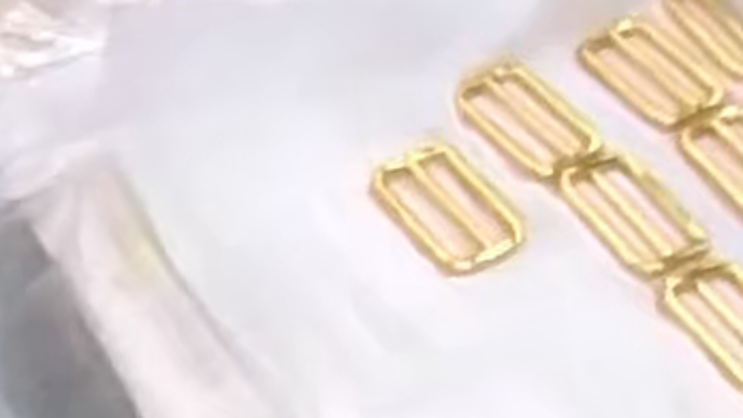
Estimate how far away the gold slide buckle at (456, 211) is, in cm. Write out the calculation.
Edge pixels: (396, 160), (502, 265)
Physical size ≈ 4.4 cm
Apparent size = √((502 - 396)² + (265 - 160)²) = 149 px
Focal length ≈ 1640 px
Depth = focal length × physical size / apparent size = 1640 × 4.4 / 149 = 48.4 cm
